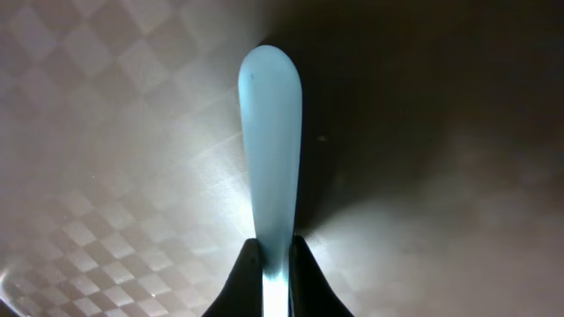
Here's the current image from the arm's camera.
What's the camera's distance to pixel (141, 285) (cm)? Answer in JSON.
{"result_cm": 12.7}

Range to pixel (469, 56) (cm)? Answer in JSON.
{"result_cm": 6.7}

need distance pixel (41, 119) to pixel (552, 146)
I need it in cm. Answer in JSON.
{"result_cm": 15.4}

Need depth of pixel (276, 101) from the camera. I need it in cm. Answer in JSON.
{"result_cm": 7.6}

